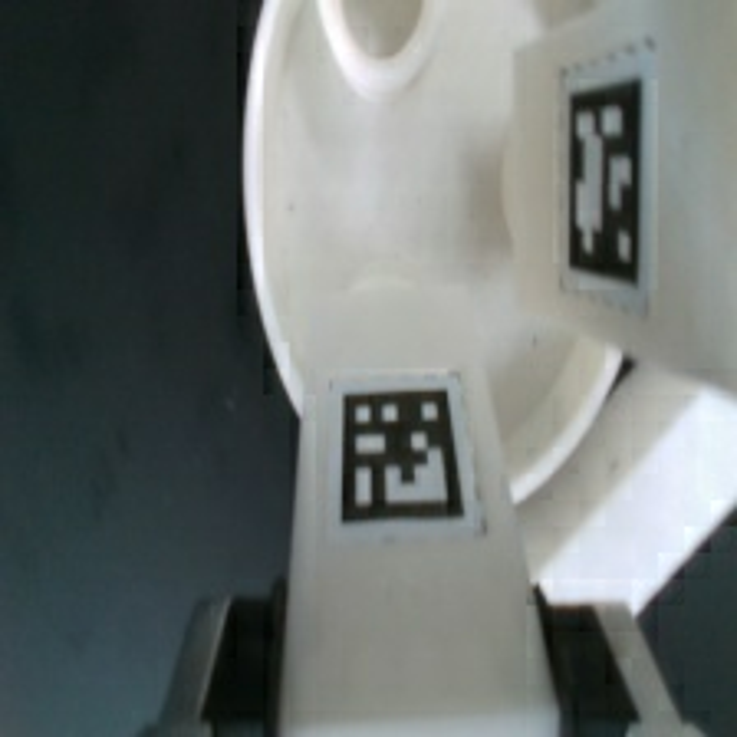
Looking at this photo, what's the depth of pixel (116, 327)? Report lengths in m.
Its depth is about 0.164 meters.
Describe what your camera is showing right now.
Dark gripper jaws at the bottom edge are on either side of a white piece bearing a black-and-white square marker, with a rounded white part and another marked white piece beyond it, all over a dark surface.
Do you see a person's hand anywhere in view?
No, there's no hand in view.
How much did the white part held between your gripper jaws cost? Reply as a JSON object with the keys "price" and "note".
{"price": null, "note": "The photo doesn't show what the white part cost, so I can't tell."}
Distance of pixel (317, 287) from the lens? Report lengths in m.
Approximately 0.158 meters.
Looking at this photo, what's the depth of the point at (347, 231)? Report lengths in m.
Around 0.155 meters.
